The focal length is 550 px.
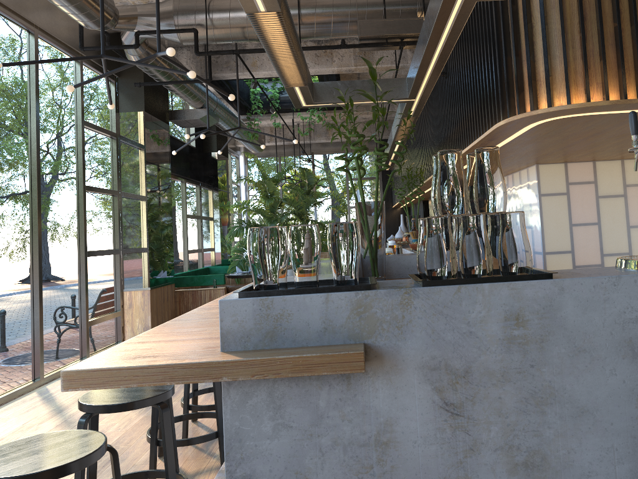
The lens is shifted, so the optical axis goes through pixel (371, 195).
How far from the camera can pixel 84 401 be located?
2.45 meters

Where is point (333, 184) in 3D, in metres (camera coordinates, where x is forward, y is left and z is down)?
(16.15, 1.11, -0.32)

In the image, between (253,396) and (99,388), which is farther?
(253,396)

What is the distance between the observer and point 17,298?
5.45 m

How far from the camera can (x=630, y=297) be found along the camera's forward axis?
5.43 ft

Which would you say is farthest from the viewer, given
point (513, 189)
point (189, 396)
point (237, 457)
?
point (513, 189)

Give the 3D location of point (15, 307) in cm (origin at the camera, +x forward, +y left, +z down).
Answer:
(542, 349, 110)

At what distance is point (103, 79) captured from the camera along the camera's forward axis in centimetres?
760

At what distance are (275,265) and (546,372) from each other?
2.85 ft

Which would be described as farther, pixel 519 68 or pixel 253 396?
pixel 519 68

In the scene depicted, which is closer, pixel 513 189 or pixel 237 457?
pixel 237 457

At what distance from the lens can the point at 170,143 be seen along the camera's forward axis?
32.1ft

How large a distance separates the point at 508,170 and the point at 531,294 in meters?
5.32

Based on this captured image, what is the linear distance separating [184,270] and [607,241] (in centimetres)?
769

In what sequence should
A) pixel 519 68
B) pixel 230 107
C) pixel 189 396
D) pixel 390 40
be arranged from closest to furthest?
pixel 519 68 < pixel 189 396 < pixel 390 40 < pixel 230 107

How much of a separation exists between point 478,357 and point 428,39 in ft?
5.53

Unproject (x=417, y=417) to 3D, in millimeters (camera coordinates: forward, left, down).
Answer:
(1617, -134, 649)

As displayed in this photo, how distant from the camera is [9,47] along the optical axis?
5.55 metres

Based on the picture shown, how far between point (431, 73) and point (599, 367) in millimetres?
2147

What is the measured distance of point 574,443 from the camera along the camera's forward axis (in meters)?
1.62

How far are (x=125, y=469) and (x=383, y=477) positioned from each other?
255cm

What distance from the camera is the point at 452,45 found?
9.42 feet

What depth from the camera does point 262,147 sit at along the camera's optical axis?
25.2 ft
